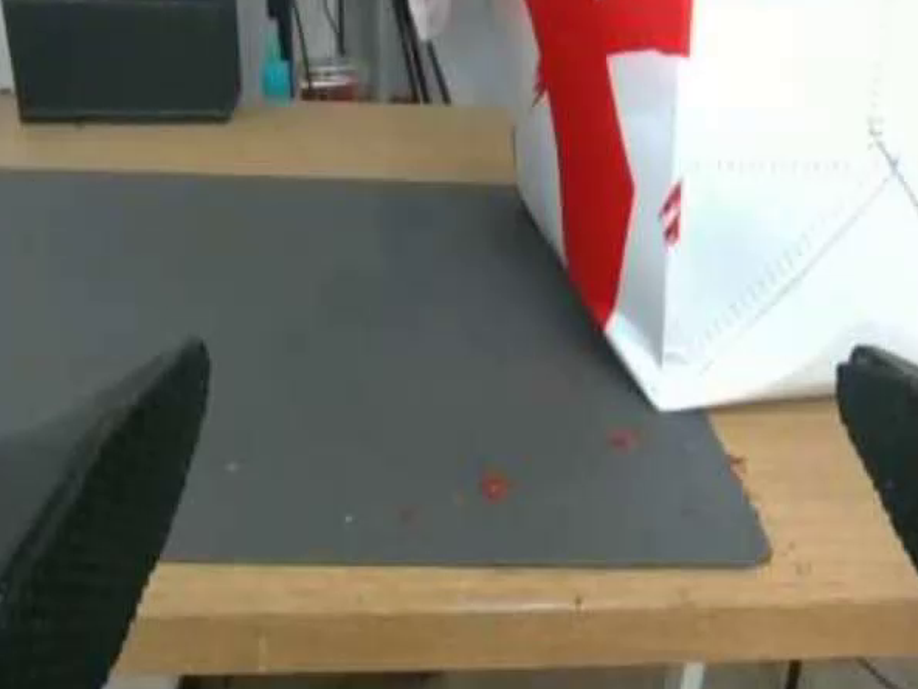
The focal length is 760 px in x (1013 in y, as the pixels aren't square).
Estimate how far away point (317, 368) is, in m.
0.35
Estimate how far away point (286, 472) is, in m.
0.29
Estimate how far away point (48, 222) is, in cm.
48.6
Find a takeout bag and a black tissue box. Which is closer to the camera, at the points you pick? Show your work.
Takeout bag: at (791, 24), depth ≈ 30.4 cm
Black tissue box: at (140, 55), depth ≈ 69.4 cm
Comparison: 30.4 < 69.4
Answer: takeout bag
